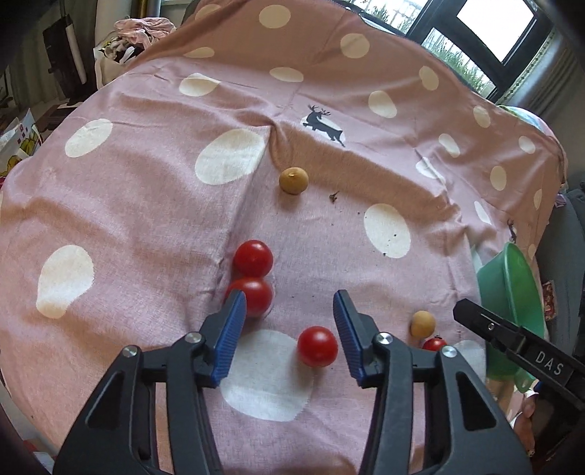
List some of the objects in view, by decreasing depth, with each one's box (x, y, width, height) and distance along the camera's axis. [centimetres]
1. small tan round fruit: [279, 167, 30, 28]; 20.1 cm
2. small tan round fruit: [410, 311, 26, 28]; 16.8 cm
3. red cherry tomato: [422, 335, 25, 16]; 15.8 cm
4. red cherry tomato: [233, 240, 40, 37]; 14.7 cm
5. red cherry tomato: [225, 277, 48, 40]; 13.7 cm
6. red cherry tomato: [297, 326, 41, 41]; 13.0 cm

